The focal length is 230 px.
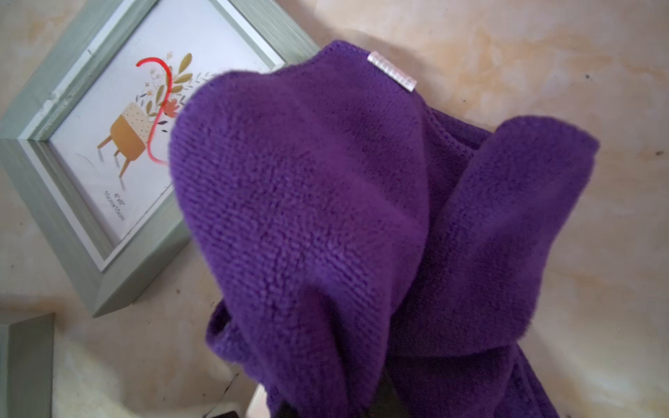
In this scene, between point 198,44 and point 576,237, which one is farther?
point 198,44

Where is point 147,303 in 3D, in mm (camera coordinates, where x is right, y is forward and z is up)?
(-124, 155, -59)

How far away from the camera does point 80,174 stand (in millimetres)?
168

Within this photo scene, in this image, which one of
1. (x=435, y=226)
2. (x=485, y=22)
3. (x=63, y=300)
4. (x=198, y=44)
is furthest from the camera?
(x=63, y=300)

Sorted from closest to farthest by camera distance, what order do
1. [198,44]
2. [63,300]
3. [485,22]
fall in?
[485,22] → [198,44] → [63,300]

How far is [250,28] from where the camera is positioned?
0.127 meters

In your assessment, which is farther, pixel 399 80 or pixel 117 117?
pixel 117 117

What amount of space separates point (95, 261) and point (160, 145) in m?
0.083

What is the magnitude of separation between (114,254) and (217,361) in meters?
0.093

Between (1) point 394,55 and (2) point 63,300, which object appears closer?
(1) point 394,55

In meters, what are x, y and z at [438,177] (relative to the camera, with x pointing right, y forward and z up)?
(0.047, 0.107, 0.013)

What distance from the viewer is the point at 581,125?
114 mm

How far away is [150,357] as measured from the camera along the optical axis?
0.152m

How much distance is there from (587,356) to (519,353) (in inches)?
1.47

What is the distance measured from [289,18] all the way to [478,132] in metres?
0.111

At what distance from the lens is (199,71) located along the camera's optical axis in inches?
5.74

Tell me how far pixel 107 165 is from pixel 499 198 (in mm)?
233

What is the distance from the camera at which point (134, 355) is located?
154 mm

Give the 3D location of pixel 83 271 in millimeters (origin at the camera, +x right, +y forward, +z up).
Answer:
(-166, 154, -39)

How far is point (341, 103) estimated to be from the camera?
93 mm

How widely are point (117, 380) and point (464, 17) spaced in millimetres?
298

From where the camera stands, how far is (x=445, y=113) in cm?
12.6

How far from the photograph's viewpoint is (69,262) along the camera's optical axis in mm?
159
